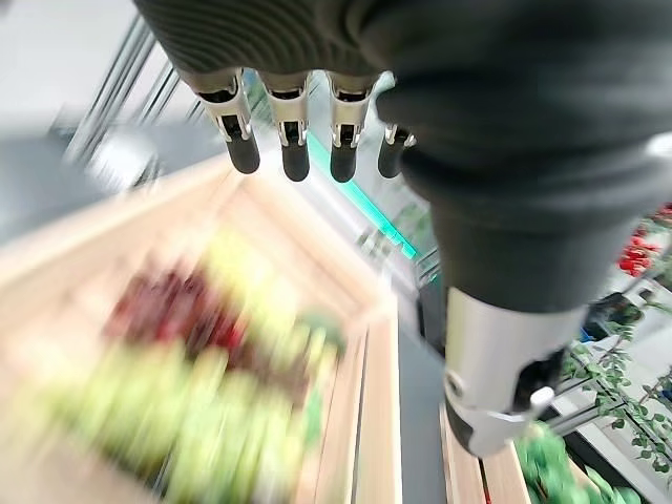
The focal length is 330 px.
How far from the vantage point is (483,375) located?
81 mm

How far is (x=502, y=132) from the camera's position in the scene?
0.049 metres

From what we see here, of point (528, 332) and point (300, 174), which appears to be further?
point (300, 174)

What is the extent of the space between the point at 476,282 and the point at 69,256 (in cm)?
29.2

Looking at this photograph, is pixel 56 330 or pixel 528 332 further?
pixel 56 330

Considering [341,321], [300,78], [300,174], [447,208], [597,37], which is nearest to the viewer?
[597,37]

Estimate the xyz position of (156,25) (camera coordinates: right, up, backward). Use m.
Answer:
(-0.041, 0.054, -0.072)

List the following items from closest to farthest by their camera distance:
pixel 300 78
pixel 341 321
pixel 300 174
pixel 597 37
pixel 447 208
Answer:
pixel 597 37 → pixel 447 208 → pixel 300 78 → pixel 300 174 → pixel 341 321

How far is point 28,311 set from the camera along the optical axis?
236mm

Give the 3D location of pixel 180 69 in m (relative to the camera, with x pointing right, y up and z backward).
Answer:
(-0.044, 0.055, -0.090)

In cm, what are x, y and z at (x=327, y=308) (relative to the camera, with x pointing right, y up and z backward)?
(-2.3, -5.5, -47.9)

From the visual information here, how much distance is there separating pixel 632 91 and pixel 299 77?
111 mm

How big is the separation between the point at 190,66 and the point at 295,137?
9.2 cm

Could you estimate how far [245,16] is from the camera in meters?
0.063

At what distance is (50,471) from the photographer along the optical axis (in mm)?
203

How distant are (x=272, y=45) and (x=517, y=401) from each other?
101 millimetres

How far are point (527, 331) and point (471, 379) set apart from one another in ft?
0.073

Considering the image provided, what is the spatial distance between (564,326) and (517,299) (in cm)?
1.3

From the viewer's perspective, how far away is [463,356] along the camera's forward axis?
0.269 feet

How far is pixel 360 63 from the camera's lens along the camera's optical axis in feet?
0.242

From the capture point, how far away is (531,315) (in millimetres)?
66

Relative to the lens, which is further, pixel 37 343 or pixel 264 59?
pixel 37 343

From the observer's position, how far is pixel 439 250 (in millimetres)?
73
